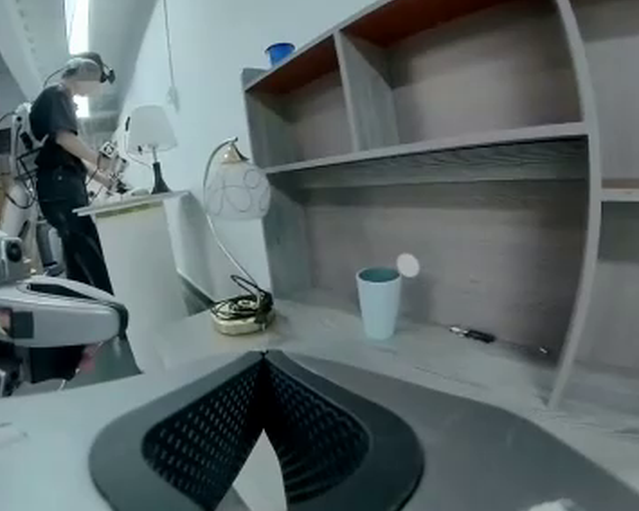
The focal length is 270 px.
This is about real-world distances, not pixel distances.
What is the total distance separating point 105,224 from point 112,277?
0.736 ft

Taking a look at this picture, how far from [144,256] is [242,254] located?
39.3cm

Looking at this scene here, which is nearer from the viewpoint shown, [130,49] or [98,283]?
[98,283]

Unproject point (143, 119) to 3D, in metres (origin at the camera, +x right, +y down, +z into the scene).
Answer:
(-0.675, -0.527, 0.836)

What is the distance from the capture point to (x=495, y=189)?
1.312ft

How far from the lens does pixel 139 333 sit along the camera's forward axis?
0.95 metres

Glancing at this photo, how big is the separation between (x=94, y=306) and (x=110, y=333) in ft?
0.07

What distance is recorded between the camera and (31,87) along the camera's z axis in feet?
5.50

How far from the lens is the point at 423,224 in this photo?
50.9 centimetres

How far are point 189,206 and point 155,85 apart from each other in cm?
96.0

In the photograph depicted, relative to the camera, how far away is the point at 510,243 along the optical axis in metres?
0.41

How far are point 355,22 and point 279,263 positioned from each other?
22.01 inches

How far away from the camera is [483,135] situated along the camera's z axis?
283mm

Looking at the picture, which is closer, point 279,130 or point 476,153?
point 476,153

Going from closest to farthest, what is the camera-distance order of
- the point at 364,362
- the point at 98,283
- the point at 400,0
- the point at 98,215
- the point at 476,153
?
the point at 400,0, the point at 476,153, the point at 364,362, the point at 98,215, the point at 98,283

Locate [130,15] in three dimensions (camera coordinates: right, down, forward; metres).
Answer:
(-1.647, -2.198, 1.539)

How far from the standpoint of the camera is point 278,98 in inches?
24.62

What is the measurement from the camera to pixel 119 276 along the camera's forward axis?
0.88 m

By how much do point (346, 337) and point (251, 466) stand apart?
12.11 inches

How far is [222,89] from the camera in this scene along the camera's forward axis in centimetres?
87.8

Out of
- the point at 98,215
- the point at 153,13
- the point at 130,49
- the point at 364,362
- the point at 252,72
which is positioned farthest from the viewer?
the point at 130,49

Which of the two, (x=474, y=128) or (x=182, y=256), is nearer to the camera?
(x=474, y=128)

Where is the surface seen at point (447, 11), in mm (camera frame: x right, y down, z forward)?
(215, -361, 314)
